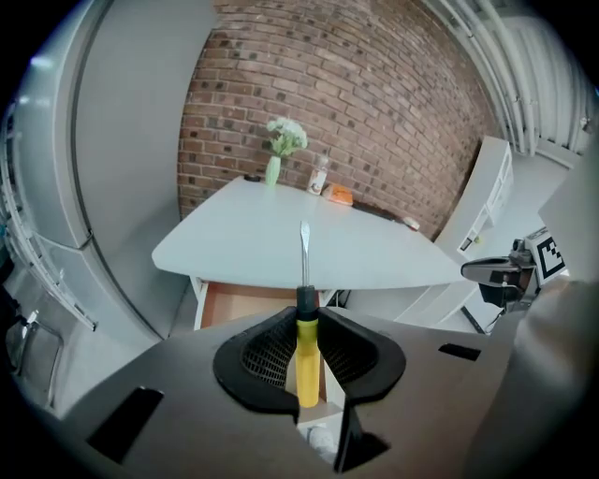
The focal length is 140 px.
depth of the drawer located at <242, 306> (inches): 14.0
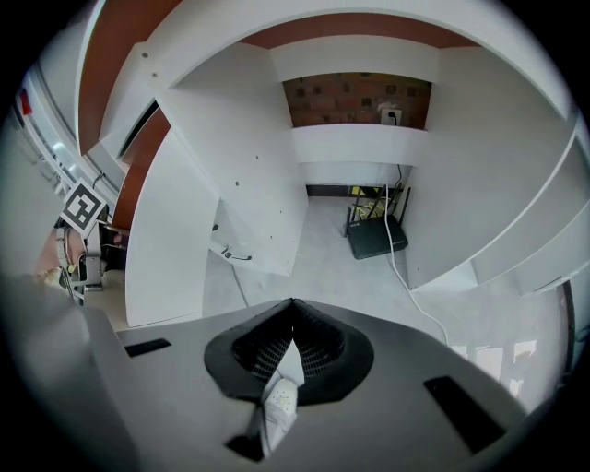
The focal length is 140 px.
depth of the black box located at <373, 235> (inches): 22.4
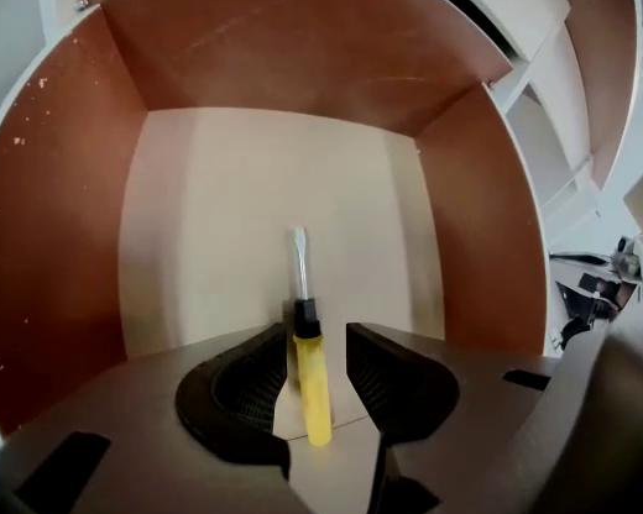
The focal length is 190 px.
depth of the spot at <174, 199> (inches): 4.1
